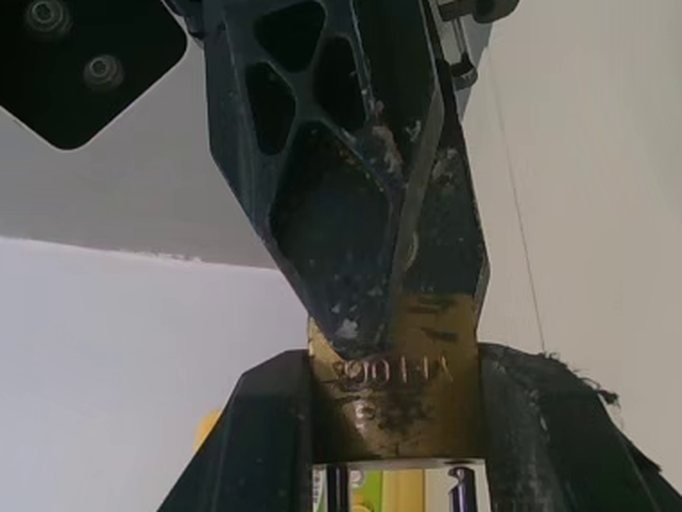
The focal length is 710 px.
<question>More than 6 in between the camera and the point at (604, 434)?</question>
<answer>no</answer>
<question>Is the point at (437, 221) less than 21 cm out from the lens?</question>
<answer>yes</answer>
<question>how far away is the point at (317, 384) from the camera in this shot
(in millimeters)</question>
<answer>89 mm from the camera.</answer>
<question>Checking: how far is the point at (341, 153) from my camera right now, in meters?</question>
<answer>Roughly 0.081 m.</answer>
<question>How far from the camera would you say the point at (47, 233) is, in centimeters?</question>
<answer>Roughly 81.5 cm.</answer>
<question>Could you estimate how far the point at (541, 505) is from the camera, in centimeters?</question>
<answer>It's 6.9 cm away.</answer>
